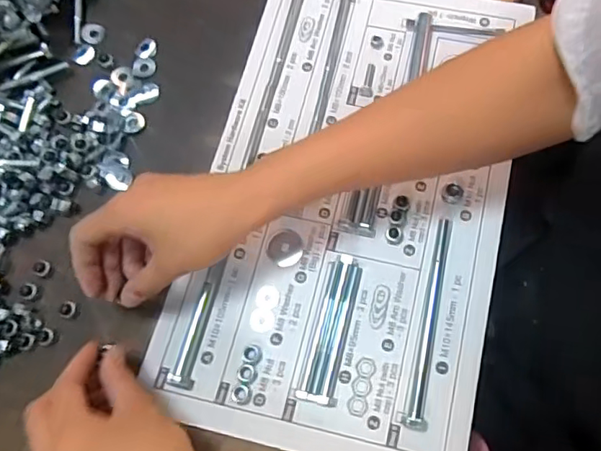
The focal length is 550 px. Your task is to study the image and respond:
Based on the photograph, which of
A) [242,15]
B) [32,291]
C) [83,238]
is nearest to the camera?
[83,238]

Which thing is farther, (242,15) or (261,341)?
(242,15)

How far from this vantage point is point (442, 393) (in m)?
0.394

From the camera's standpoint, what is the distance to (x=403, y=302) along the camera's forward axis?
0.414 meters

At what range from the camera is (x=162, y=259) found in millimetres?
373

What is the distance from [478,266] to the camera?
413 millimetres

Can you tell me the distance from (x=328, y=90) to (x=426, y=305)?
201mm

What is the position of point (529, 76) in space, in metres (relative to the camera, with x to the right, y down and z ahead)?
(0.140, -0.091, 0.313)

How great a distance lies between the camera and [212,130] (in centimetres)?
47.4

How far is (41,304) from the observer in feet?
1.501

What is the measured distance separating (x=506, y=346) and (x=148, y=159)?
13.32 inches

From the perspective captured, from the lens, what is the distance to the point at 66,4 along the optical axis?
1.714 ft

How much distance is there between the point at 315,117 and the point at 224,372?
21.4 centimetres

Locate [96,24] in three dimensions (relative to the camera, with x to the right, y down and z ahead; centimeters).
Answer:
(-18.6, -18.7, 52.0)

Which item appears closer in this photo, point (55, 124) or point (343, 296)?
point (343, 296)

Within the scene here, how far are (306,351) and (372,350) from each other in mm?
49

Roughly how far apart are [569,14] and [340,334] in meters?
0.269

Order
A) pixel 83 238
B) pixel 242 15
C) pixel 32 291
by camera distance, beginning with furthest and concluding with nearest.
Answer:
pixel 242 15 → pixel 32 291 → pixel 83 238

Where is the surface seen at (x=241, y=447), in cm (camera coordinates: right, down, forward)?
(-3.9, 15.5, 41.0)

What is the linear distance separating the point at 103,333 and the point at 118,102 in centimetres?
19.4

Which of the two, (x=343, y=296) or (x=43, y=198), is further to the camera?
(x=43, y=198)

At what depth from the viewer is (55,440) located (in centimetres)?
34.2

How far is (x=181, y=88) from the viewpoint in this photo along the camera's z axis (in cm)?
49.6
